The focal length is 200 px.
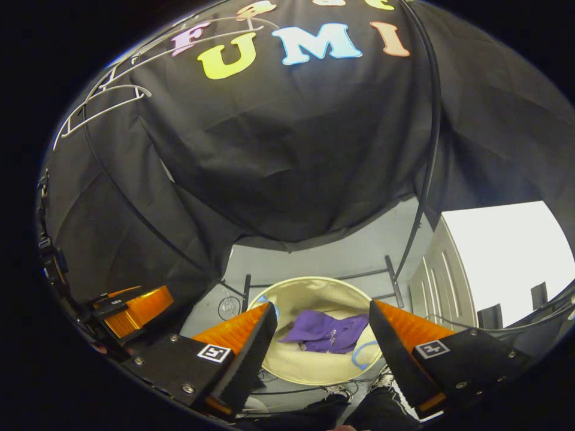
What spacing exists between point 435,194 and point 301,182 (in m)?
0.833

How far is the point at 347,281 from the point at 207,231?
2.845ft

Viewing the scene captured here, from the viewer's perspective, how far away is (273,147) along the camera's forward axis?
831mm

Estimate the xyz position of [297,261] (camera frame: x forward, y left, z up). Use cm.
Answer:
(104.1, -5.0, -29.3)

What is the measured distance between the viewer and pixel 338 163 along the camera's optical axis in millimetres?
863

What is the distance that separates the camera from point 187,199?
3.389 ft

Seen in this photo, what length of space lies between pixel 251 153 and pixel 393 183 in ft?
2.618

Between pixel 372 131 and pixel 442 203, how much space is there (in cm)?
66.3

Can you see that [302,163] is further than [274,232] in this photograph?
No

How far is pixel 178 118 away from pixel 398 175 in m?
1.248

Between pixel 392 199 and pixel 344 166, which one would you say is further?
pixel 392 199

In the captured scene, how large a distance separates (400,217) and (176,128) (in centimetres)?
140.4

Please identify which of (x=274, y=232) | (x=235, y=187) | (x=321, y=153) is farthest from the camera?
(x=274, y=232)

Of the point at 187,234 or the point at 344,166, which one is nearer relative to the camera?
the point at 344,166

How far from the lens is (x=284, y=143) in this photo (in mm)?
809

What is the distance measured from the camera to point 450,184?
801 millimetres

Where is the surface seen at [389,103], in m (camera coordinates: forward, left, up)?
(0.654, -0.438, 0.602)

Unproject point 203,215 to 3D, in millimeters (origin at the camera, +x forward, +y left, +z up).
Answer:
(1092, 514, 0)

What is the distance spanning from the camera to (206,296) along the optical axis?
3.517ft

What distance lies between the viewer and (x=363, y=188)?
0.959m

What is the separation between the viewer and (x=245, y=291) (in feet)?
3.244

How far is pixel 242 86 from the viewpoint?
0.653m

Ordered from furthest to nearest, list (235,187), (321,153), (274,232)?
(274,232) > (235,187) > (321,153)
